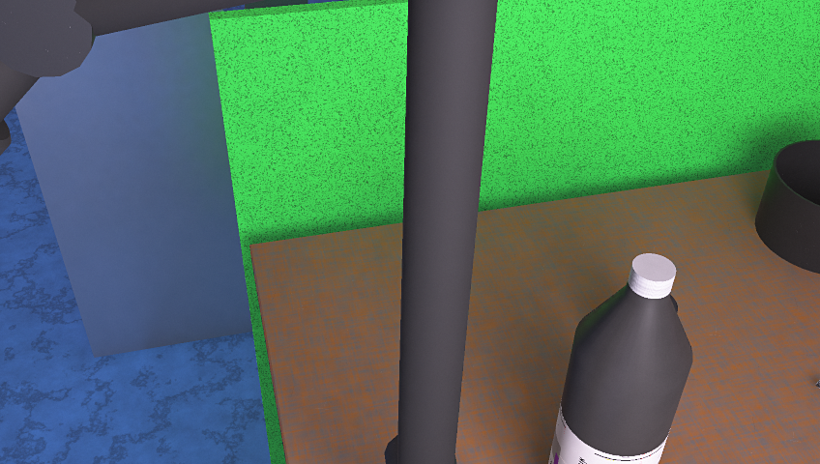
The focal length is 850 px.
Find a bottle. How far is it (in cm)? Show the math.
Location: (625, 373)
Endpoints: (572, 352), (686, 376)
Span in pixels = √((686 - 572)² + (376 - 352)²) = 116 px
Actual span ≈ 8.3 cm
Depth = focal length × actual span / span in pixels = 850 × 8.3 / 116 = 60.8 cm
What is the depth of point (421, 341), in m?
0.508
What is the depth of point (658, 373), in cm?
60.2
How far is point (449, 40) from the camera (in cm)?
38.2
